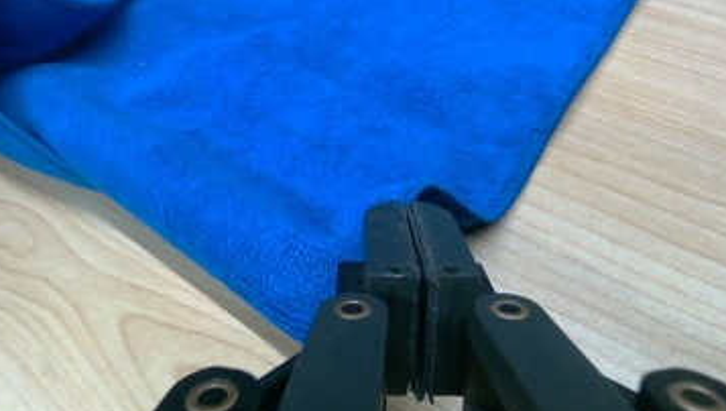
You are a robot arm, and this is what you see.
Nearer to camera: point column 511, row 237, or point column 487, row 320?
Point column 487, row 320.
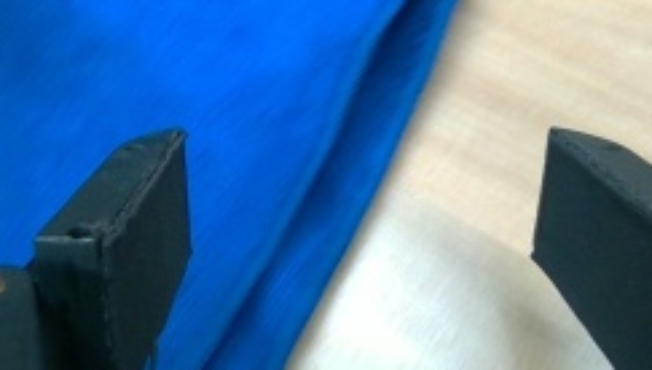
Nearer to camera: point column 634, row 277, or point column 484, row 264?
Point column 634, row 277.
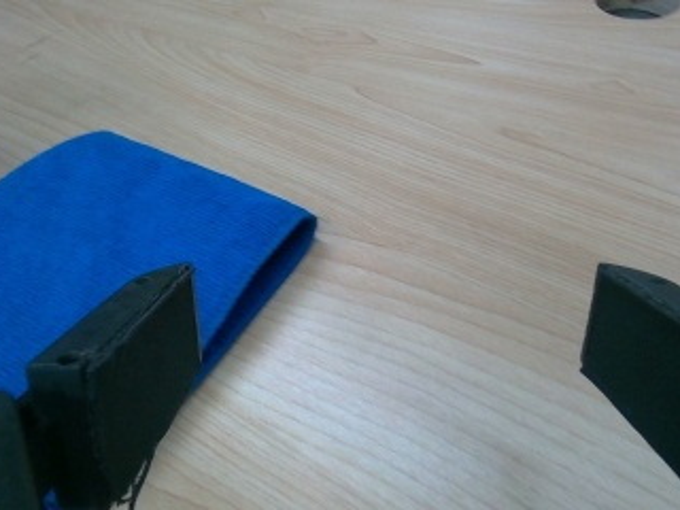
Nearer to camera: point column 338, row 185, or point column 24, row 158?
Point column 338, row 185.
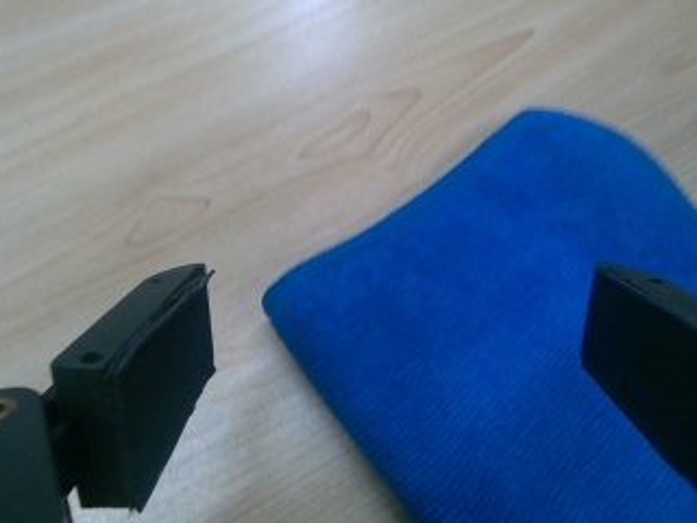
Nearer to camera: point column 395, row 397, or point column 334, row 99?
Point column 395, row 397.
